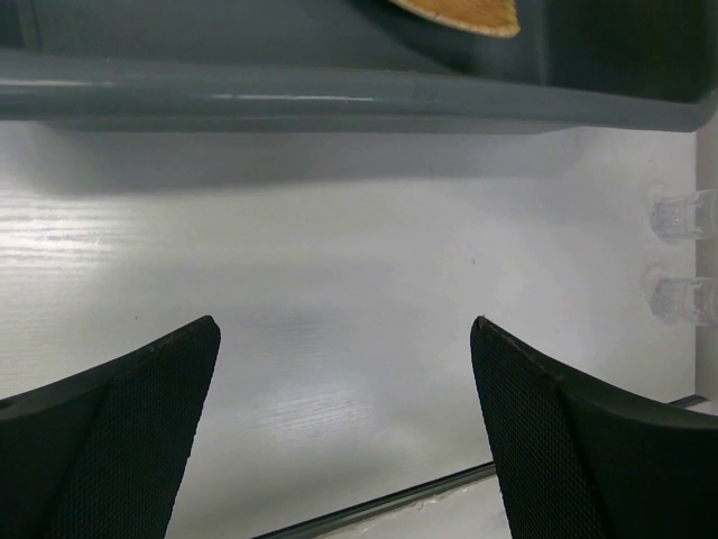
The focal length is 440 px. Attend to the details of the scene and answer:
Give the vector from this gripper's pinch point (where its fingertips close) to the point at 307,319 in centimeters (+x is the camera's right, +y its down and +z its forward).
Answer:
(-3.1, 1.7, 17.5)

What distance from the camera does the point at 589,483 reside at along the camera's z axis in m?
0.071

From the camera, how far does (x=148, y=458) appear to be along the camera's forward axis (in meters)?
0.099

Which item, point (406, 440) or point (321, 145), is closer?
point (321, 145)

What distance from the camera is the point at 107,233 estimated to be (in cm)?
26.2

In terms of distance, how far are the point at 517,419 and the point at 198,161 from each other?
25.6 cm

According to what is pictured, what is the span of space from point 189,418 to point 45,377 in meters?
0.181

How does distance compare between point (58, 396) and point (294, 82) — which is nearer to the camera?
point (58, 396)

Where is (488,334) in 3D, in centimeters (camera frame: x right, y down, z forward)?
(3.7, 1.7, 12.5)

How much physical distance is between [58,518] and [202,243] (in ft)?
0.754

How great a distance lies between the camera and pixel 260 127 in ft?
0.993

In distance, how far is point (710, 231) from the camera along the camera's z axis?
0.521 metres

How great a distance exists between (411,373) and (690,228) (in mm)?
415

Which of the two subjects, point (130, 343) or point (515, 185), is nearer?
point (130, 343)

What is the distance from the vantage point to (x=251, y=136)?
30.3 cm

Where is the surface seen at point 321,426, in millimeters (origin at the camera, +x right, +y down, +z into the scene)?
(-28, 114, 330)

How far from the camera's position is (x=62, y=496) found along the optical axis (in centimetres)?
7.2

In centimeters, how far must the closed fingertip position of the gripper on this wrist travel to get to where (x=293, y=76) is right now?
9.8

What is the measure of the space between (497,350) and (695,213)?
548 mm

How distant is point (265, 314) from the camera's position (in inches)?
12.16

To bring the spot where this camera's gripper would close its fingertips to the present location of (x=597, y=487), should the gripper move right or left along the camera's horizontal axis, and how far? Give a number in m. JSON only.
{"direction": "right", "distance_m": 0.043}

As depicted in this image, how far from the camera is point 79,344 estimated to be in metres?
0.255

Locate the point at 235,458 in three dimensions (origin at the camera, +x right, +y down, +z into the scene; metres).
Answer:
(-0.085, 0.126, 0.299)

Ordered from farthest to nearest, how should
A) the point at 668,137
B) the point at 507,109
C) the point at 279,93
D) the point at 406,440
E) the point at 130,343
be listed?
1. the point at 668,137
2. the point at 406,440
3. the point at 130,343
4. the point at 507,109
5. the point at 279,93

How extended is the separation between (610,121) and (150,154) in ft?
0.951

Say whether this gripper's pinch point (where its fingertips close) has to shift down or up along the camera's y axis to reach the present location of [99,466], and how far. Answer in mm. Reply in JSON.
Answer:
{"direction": "down", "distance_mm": 19}

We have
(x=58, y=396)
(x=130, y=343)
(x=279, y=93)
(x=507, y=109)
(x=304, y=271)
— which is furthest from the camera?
(x=304, y=271)
